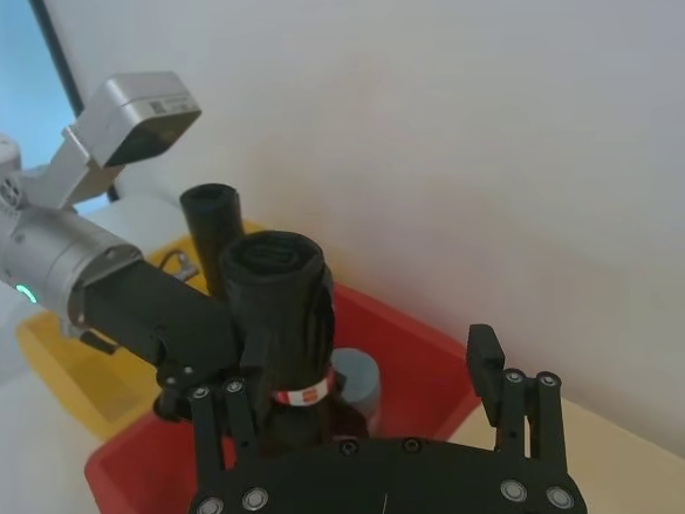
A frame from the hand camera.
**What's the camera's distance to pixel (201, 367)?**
about 22.4 centimeters

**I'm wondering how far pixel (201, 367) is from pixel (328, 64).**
about 26.9 centimeters

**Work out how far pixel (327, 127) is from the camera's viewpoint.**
about 41.6 centimeters

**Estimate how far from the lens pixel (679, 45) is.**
about 21.3 centimeters

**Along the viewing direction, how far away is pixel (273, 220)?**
about 55.6 centimeters

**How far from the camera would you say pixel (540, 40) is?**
about 25.7 centimeters

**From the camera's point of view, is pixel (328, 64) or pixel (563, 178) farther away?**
pixel (328, 64)

